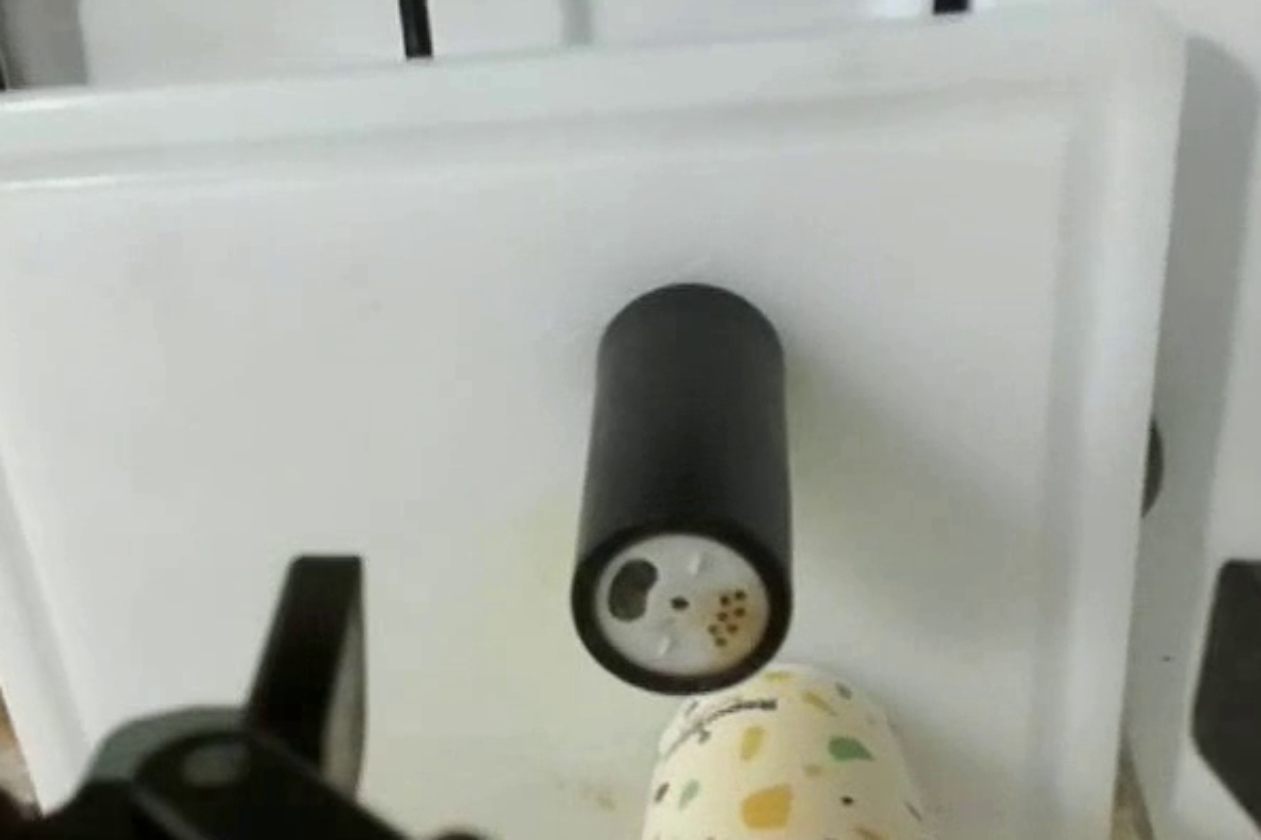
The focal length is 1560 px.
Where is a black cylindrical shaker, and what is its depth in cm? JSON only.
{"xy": [687, 428], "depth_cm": 28.1}
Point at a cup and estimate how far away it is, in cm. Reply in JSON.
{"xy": [781, 832], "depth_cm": 31.8}
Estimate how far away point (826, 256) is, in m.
0.328
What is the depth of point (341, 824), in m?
0.108
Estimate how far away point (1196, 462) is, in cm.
38.4
